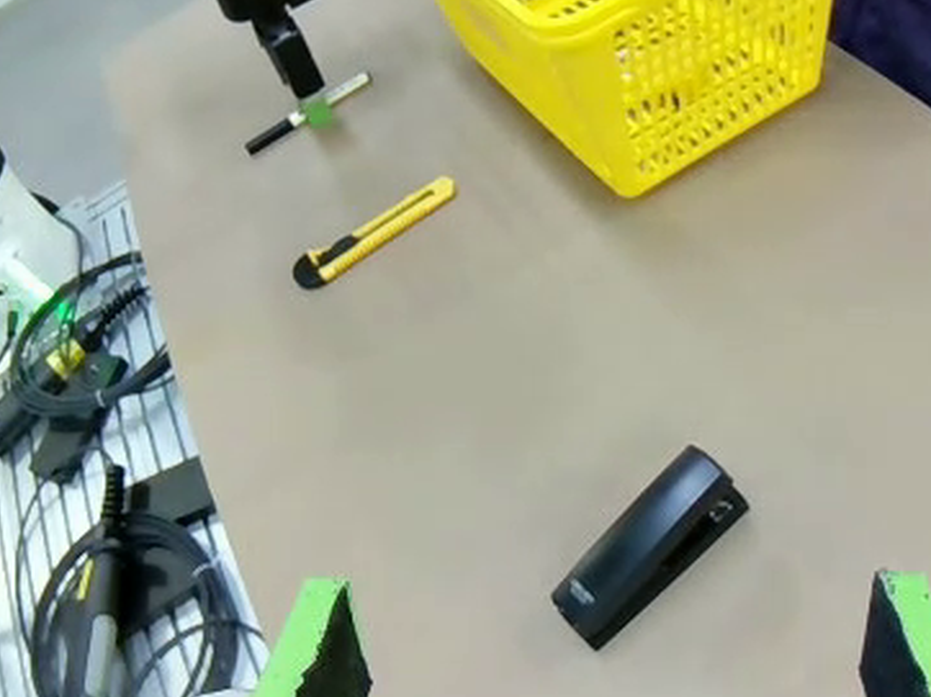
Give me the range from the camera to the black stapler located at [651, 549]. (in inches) 18.5 in
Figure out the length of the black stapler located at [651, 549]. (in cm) 11.3 cm
